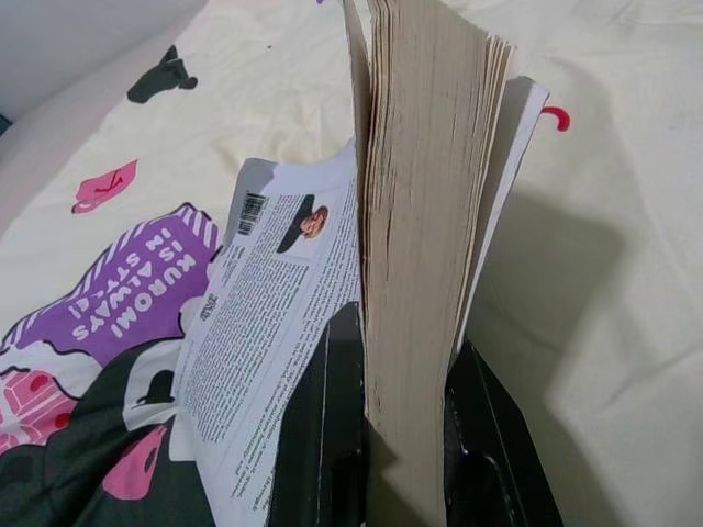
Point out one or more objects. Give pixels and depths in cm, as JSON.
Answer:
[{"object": "cover", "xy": [114, 291], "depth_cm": 25.9}]

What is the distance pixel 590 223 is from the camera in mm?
143

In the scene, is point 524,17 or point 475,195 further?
point 524,17

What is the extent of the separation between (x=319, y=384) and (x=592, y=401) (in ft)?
0.255

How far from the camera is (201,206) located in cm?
30.2

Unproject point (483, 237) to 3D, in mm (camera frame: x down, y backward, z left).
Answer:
(-4, -82, -25)

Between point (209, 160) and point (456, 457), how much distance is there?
12.61 inches

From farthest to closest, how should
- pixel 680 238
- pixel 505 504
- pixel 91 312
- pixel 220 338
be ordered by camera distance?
pixel 91 312 → pixel 220 338 → pixel 680 238 → pixel 505 504

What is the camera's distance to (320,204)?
182 mm

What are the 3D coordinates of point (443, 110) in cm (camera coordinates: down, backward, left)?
(-2.8, -8.4, -1.8)

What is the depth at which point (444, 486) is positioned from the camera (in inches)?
2.79

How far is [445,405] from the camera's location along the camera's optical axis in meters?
0.074

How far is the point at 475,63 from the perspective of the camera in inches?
3.39

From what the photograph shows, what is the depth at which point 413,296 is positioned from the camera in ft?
0.251

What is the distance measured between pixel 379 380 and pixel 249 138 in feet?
0.931

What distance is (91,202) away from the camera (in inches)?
17.15

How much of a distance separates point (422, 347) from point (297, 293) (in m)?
0.087

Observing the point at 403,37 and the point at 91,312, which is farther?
the point at 91,312
